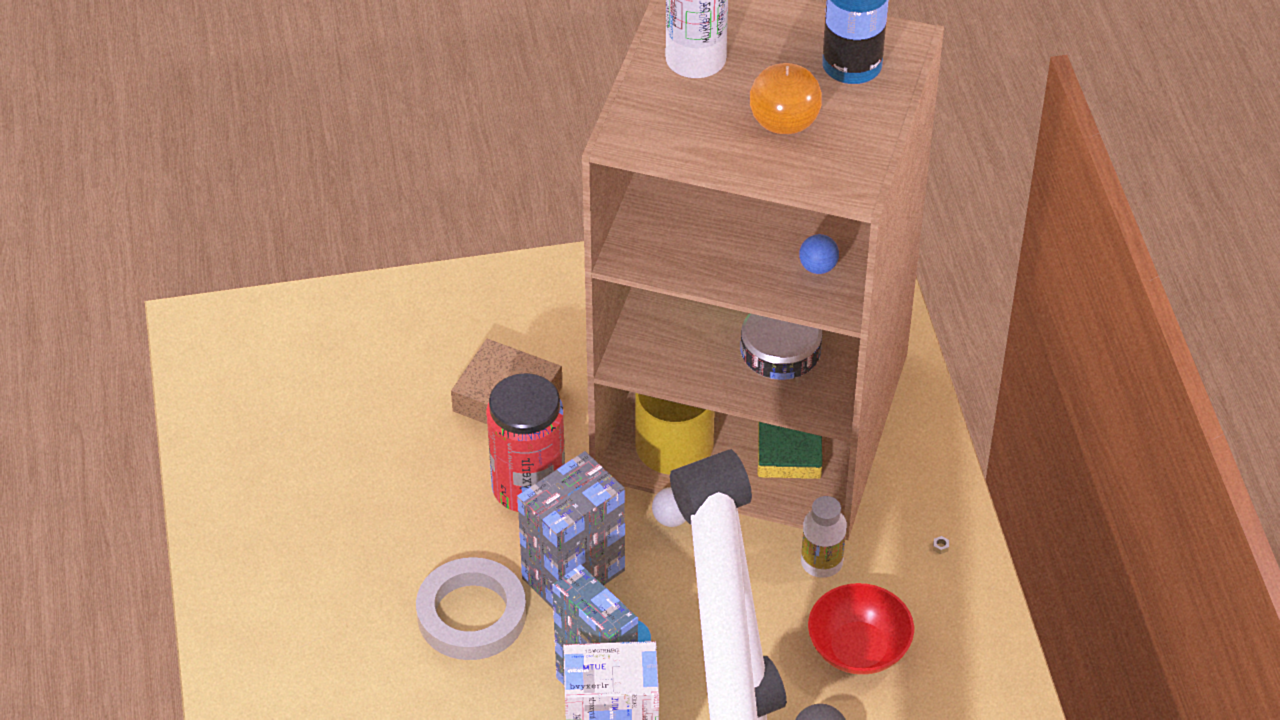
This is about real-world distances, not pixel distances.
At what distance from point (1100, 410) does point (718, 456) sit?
0.78 m

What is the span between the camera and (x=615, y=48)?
4645mm

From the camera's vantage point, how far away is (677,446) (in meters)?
2.99

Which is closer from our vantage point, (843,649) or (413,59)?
(843,649)

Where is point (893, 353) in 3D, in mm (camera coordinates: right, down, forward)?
(275, -7, 3002)

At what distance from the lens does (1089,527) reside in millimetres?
3310

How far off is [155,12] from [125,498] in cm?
104.1

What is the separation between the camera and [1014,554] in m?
3.69

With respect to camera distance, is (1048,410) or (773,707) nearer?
(773,707)

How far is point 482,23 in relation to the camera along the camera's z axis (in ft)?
15.37

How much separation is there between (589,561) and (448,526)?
0.621 feet

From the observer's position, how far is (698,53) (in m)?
2.70

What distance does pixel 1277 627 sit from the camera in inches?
105.96

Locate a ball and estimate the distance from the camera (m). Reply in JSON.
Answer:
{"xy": [667, 509], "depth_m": 2.963}

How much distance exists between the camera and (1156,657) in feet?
10.20

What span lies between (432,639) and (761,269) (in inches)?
20.43

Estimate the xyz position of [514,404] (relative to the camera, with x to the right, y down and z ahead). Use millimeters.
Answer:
(-132, 47, 2909)

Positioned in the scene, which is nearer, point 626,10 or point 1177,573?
point 1177,573
